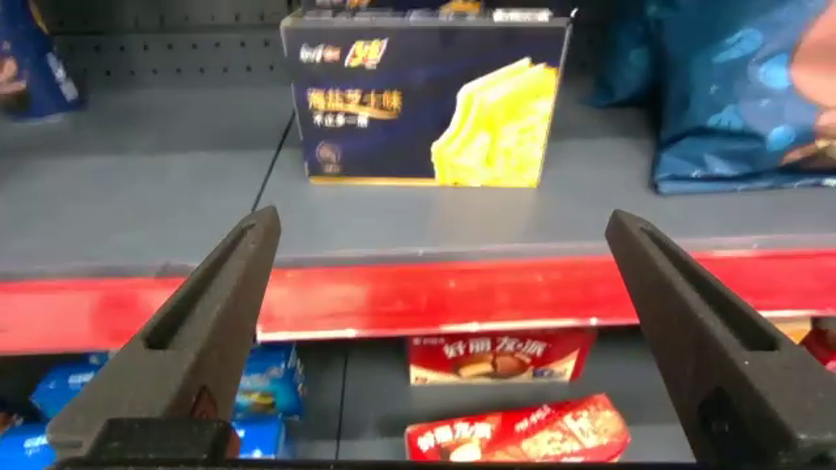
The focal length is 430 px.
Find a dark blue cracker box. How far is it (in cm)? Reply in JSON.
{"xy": [427, 84], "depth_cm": 27.0}
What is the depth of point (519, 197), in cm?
30.7
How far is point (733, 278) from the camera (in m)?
0.261
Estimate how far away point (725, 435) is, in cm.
7.6
